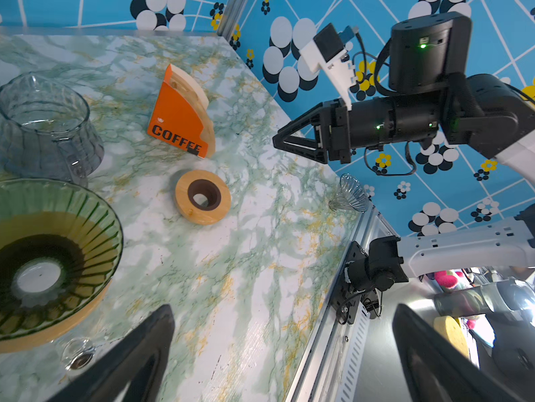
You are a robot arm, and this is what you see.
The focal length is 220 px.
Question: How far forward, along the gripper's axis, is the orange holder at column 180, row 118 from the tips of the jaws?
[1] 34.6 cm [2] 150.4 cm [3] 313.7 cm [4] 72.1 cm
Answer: [1] 34.6 cm

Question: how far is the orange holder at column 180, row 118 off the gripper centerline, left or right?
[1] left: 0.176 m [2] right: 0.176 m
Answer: [1] left: 0.176 m

